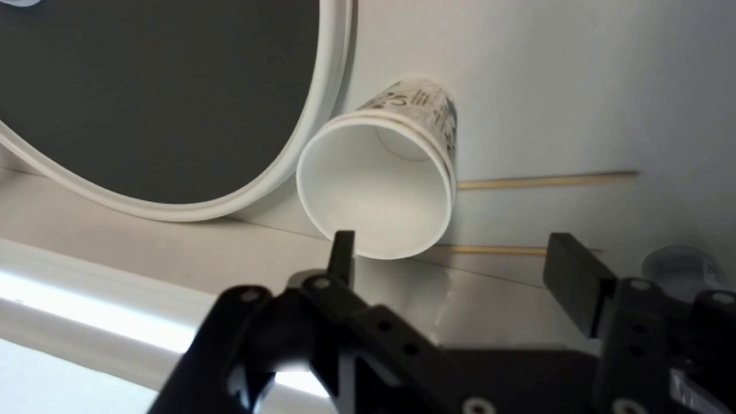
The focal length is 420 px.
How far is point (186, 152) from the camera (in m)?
0.386
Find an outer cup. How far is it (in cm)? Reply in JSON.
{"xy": [374, 167], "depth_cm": 27.3}
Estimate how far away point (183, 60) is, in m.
0.336
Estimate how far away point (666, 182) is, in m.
0.299
